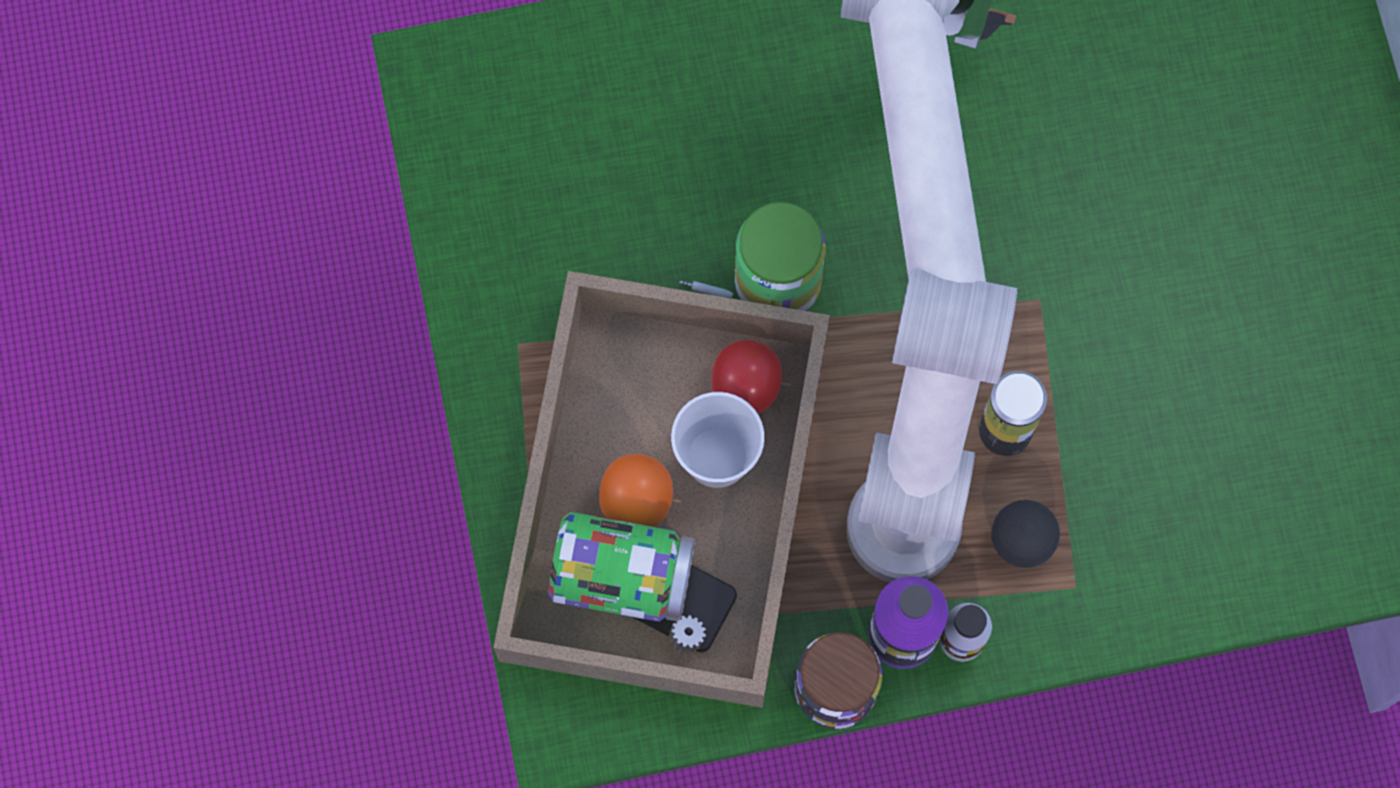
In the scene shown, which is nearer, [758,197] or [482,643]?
[758,197]

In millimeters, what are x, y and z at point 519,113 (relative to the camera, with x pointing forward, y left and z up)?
(2965, 185, 287)

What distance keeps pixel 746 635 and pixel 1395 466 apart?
66.6 centimetres

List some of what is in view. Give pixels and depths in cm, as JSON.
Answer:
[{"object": "ball", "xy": [1025, 533], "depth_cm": 278.4}, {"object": "plug", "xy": [708, 289], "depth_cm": 290.7}]

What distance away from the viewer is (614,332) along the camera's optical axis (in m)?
2.90

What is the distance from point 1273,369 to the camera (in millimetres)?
2894

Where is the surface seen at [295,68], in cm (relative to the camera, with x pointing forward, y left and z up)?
(382.0, 53.3, 42.9)

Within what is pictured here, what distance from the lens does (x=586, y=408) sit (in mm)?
2881

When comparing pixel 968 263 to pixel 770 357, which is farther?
pixel 770 357

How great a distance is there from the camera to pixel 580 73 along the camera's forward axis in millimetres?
2976

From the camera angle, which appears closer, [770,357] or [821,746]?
[770,357]

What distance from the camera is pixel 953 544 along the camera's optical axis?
2.81 metres

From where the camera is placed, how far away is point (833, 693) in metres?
2.71

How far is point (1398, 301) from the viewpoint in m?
2.91

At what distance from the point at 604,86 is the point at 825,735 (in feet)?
2.31

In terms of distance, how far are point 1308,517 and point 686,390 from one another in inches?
24.67

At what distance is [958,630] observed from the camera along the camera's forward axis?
8.958 feet

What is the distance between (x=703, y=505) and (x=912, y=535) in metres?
0.24
